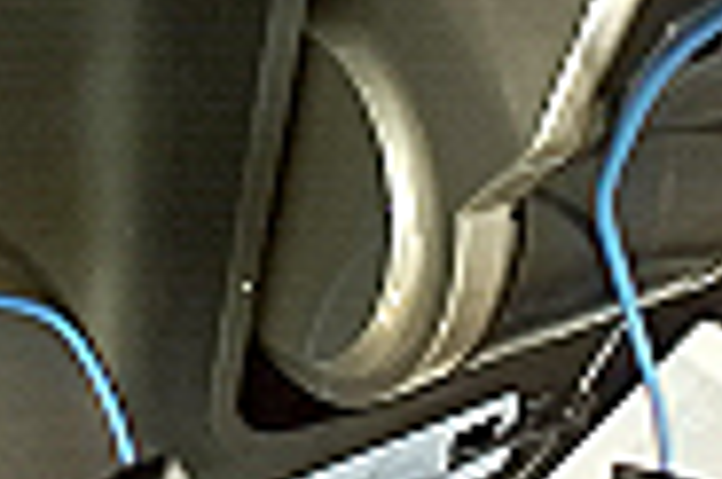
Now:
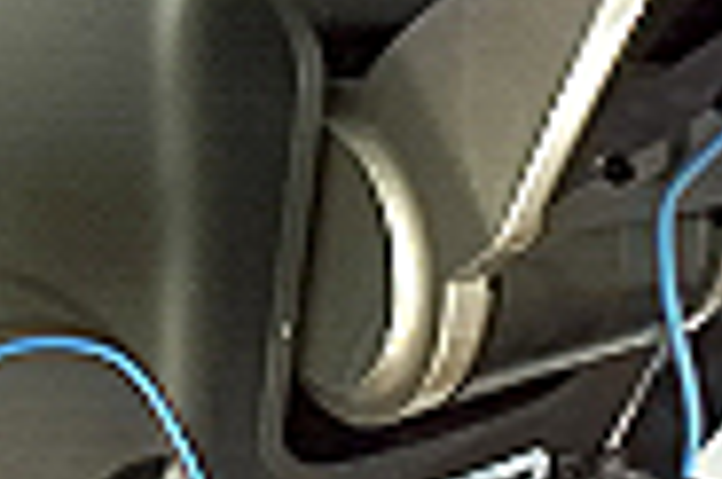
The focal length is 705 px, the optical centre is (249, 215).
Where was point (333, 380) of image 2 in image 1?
[304, 349]
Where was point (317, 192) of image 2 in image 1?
[293, 114]
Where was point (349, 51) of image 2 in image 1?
out of view
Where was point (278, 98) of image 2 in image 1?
out of view
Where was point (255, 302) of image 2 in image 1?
[210, 248]
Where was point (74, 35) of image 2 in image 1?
out of view
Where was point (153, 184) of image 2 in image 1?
[83, 97]
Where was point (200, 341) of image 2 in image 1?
[143, 290]
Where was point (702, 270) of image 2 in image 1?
out of view
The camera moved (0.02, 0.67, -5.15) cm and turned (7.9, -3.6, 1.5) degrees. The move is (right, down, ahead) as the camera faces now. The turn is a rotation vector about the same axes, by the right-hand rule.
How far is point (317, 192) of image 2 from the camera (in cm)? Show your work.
In image 1: (293, 114)
Lens distortion: small
Corrected for the turn = (293, 114) rotated by (-7.9, 3.6, -1.5) degrees = (336, 210)
Parallax in x = 336 - 317 = 19 px
Pixels from centre = 336 - 249 = 87 px
Depth = (focal length * move right - pixels from centre * move ahead) / parallax = (705 * 0.02 - 87 * (-5.15)) / 19 = (14.1 - (-448.05)) / 19 = 462.15 / 19 = 24.3 cm
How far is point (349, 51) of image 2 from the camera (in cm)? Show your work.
In image 1: out of view, so can't triangulate
Estimated depth ≈ 32.3 cm
